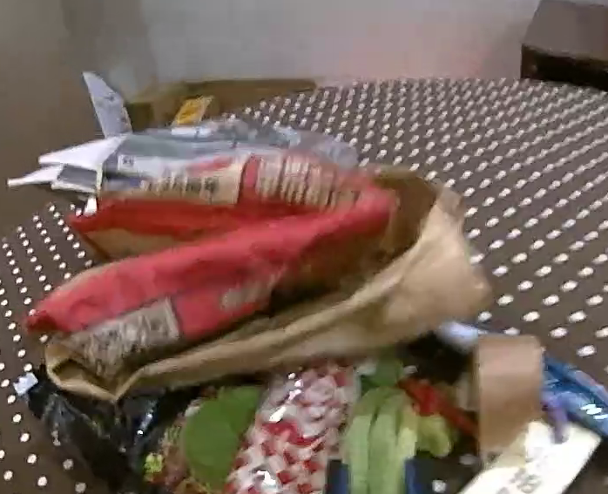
Estimate how far from the lens the point at [501, 236] is. (in mm) Leave out the unit. Answer: 211
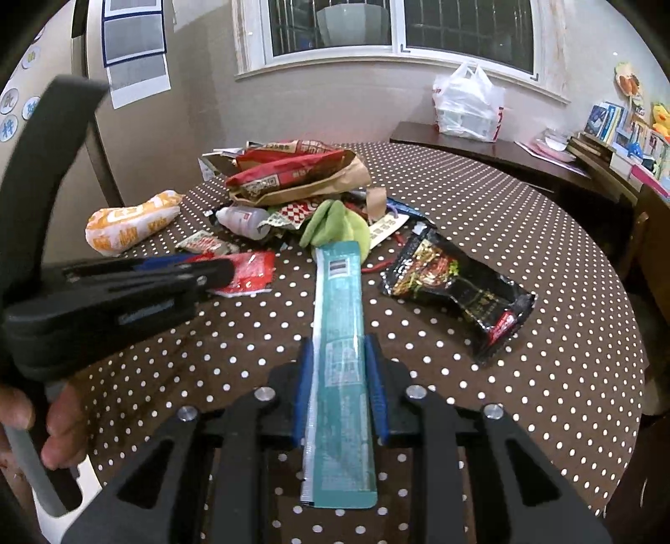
Estimate how far from the lens the point at [513, 223] is. (in mm) Leave out the unit. Answer: 213
